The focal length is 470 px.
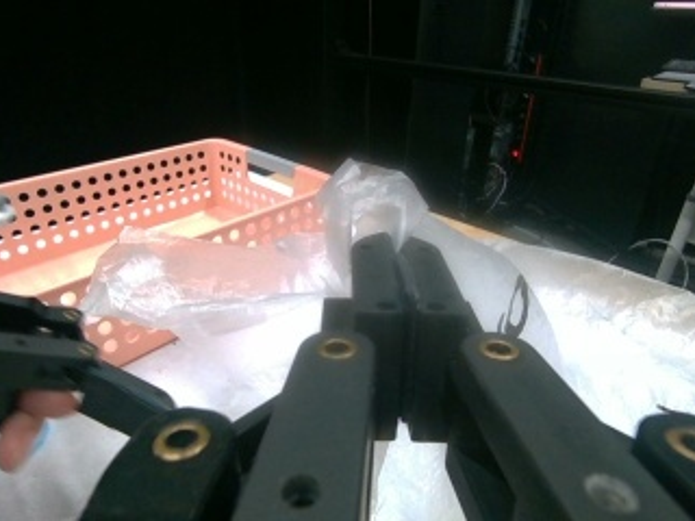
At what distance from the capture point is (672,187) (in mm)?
1466

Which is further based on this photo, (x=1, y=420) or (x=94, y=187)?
(x=94, y=187)

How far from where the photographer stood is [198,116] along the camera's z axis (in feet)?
4.666

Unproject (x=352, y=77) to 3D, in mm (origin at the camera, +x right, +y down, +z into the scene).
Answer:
(18, -579, 1486)

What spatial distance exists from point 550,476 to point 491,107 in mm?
2081

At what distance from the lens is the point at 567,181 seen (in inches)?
72.12

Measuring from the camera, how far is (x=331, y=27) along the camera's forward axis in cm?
138.2

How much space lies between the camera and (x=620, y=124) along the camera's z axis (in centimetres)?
159.7

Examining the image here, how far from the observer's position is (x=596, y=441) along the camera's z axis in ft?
0.174

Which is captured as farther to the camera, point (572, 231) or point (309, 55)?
point (572, 231)

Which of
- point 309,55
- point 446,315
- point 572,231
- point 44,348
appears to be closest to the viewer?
point 446,315

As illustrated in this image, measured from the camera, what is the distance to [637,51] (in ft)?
5.314

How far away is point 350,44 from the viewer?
146.1 cm

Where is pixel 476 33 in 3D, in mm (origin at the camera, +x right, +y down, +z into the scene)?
(451, -791, 1632)

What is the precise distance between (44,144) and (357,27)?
36.30 inches

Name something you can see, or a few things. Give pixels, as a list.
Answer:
- bag (372, 200)

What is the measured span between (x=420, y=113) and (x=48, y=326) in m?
1.488

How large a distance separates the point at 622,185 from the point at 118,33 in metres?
1.617
